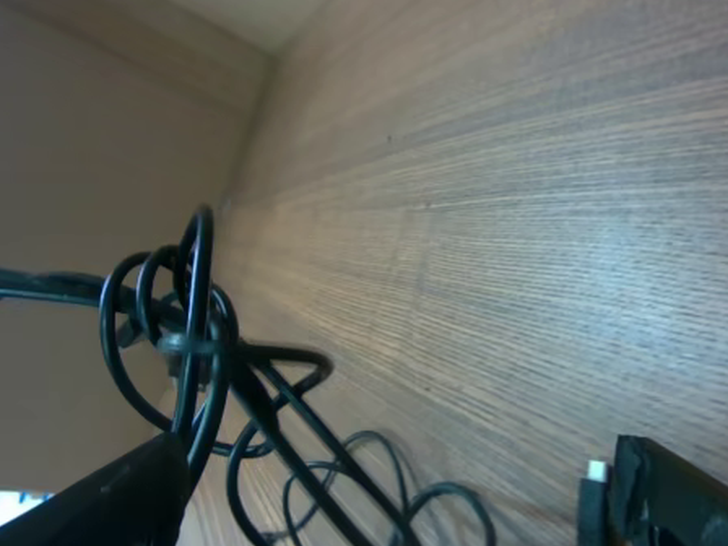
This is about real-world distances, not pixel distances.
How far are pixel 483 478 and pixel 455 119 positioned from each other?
211 mm

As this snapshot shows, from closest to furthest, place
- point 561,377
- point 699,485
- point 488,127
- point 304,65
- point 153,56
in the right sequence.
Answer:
point 699,485 < point 561,377 < point 488,127 < point 304,65 < point 153,56

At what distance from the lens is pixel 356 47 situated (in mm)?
529

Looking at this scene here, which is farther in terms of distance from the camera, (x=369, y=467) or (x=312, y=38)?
(x=312, y=38)

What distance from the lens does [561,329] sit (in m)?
0.21

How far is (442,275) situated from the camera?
29.1 cm

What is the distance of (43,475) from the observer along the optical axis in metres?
0.84

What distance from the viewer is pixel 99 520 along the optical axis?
0.232 ft

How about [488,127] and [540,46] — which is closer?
[540,46]

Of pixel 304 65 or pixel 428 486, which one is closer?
pixel 428 486

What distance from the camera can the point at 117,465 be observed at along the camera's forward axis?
0.261ft

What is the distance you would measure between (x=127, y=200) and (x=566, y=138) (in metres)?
0.74

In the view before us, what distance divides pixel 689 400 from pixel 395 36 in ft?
1.28

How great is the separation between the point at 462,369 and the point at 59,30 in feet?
2.62

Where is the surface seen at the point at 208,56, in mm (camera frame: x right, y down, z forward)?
(-240, -339, 838)

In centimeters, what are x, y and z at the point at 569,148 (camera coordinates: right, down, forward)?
(9.3, -5.6, 23.1)

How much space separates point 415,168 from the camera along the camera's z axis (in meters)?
0.35

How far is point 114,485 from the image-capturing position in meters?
0.07

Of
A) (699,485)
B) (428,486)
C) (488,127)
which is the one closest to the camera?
(699,485)

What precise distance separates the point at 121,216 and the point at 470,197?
0.69 meters

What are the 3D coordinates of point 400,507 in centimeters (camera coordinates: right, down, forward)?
(1.9, 11.9, 26.6)

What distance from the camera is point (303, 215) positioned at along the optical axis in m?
0.53

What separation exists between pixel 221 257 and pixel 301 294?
0.36 metres
